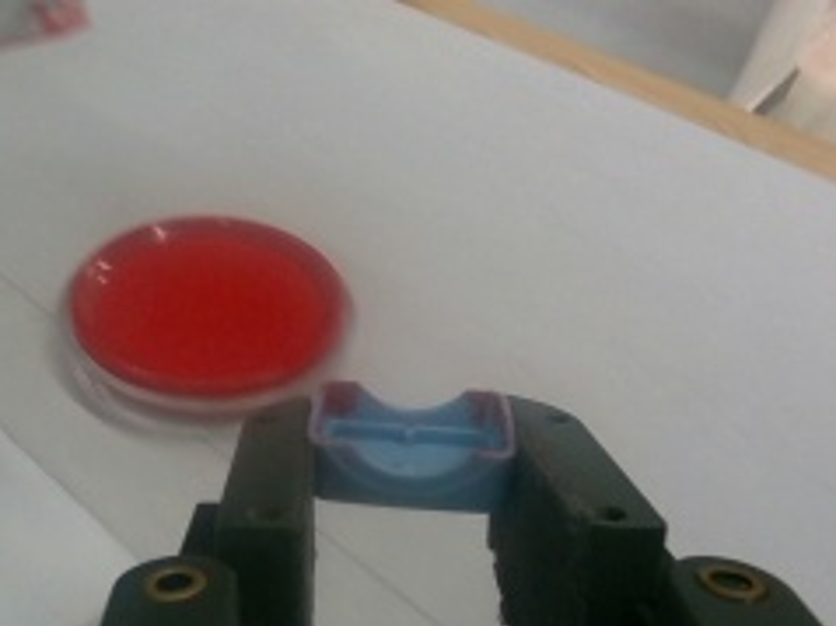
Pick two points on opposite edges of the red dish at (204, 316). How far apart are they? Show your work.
True size ≈ 7.4 cm
Edges: (68, 316), (348, 316)
Size in pixels = 348 - 68 = 280 px
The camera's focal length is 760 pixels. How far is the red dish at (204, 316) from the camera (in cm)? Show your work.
Distance = focal length × true size / size in pixels = 760 × 7.4 / 280 = 20.1 cm
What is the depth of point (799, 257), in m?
0.283
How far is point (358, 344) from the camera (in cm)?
22.4
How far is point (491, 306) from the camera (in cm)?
24.3
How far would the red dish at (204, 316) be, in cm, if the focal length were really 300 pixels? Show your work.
Distance = focal length × true size / size in pixels = 300 × 7.4 / 280 = 7.9 cm
